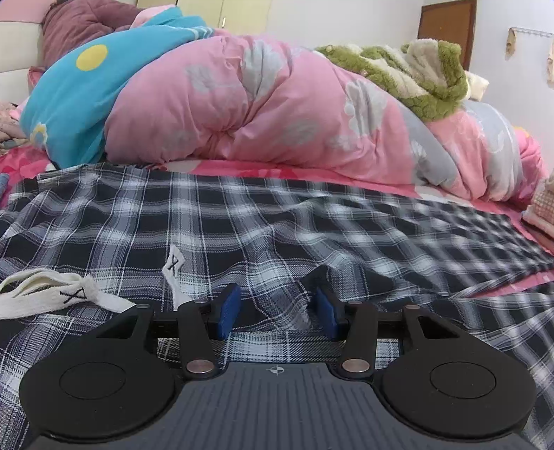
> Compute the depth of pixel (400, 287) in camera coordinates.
About 0.192m.
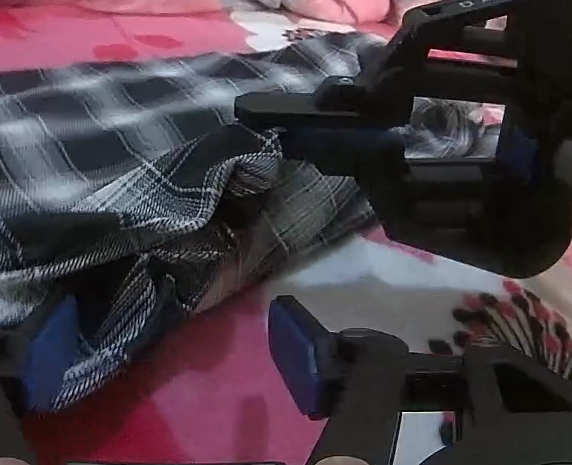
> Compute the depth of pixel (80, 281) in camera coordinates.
About 0.154m.
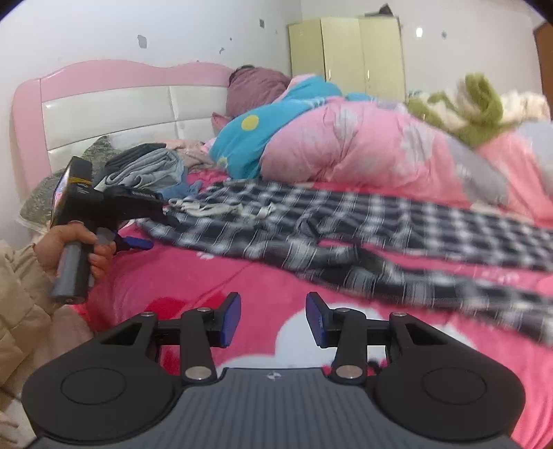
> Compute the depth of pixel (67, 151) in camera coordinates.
About 0.700m.
